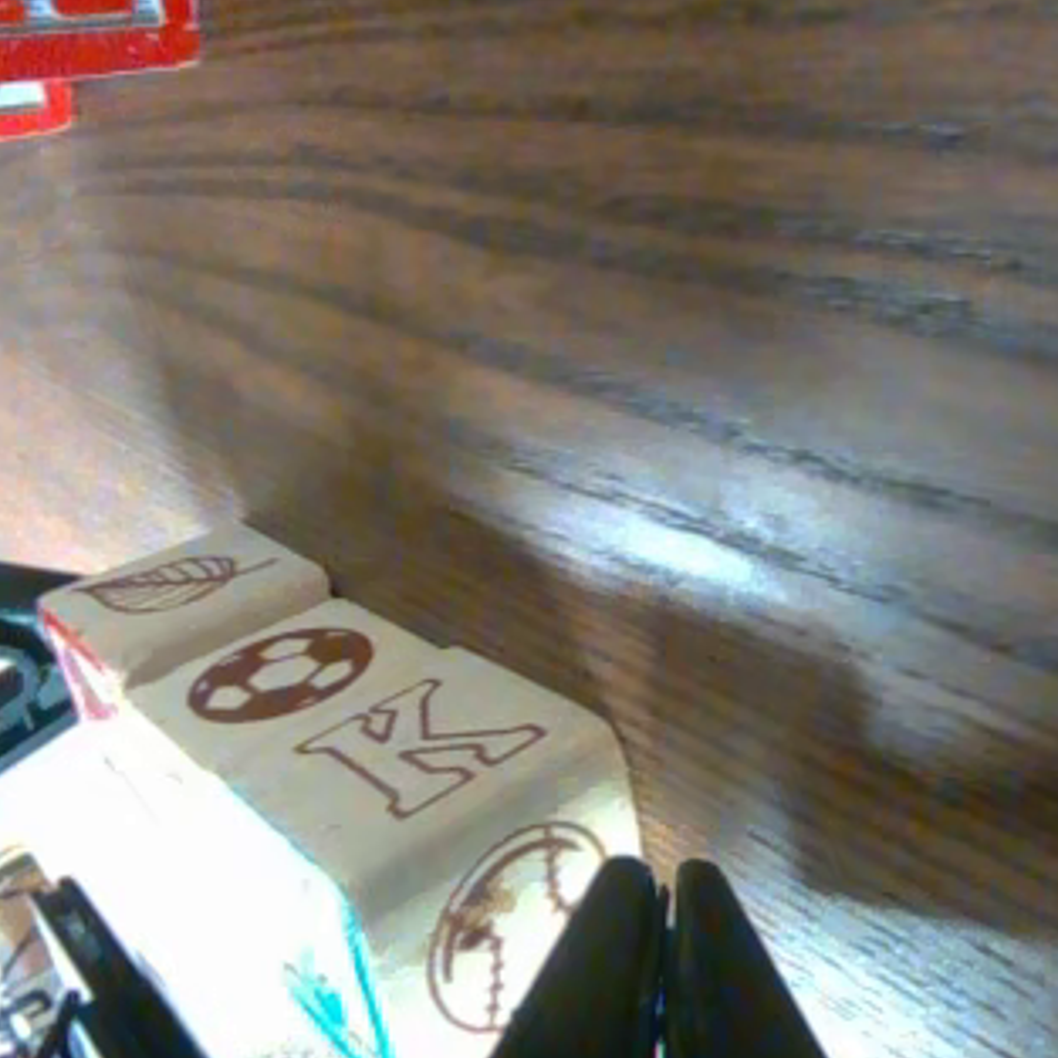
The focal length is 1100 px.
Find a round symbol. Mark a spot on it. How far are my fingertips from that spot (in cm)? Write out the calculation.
Where the fingertips would meet: at (653, 912), depth ≈ 9.5 cm
Round symbol: at (295, 667), depth ≈ 13.0 cm
Ahead = object depth - fingertip depth = 13.0 - 9.5 = 3.5 cm
Right of the fingertips ≈ -4.3 cm
Down from the fingertips ≈ -1.6 cm
Total distance = √(ahead² + right² + down²) = √(3.5² + (-4.3)² + (-1.6)²) = 5.8 cm
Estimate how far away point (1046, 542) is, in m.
0.066
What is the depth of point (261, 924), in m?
0.115
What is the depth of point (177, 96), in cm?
13.9
